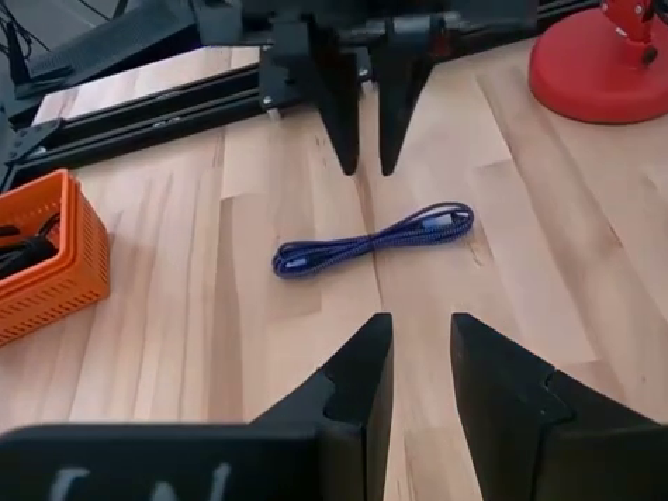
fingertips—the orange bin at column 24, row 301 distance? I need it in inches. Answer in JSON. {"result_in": 15.7}
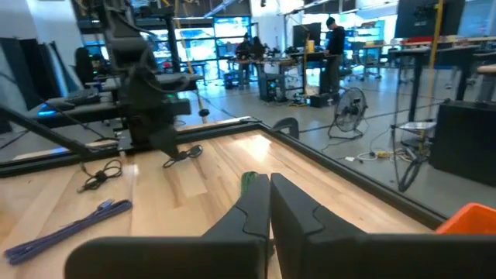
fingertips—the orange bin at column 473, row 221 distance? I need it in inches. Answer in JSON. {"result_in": 11.6}
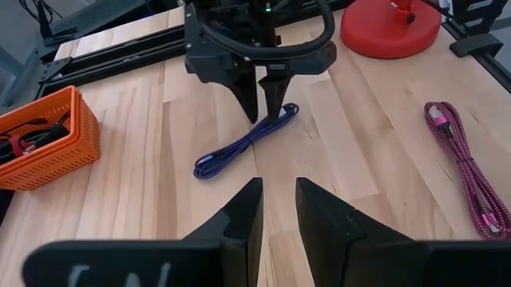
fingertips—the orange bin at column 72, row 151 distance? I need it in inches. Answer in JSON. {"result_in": 15.0}
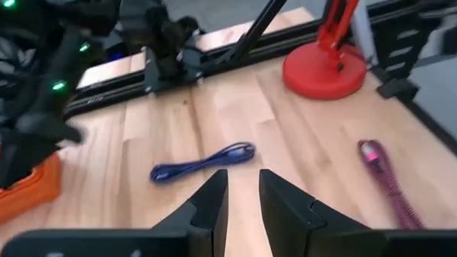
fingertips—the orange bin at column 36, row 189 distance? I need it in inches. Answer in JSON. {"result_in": 15.6}
